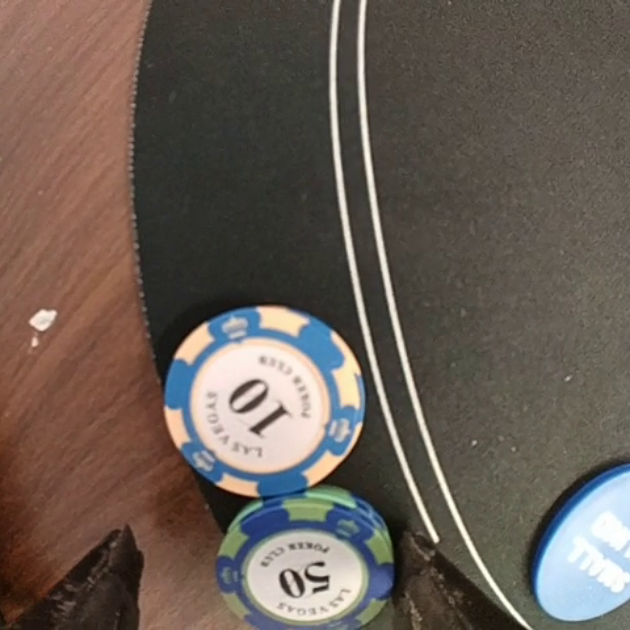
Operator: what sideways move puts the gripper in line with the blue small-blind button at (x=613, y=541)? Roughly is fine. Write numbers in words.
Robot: Nine centimetres right
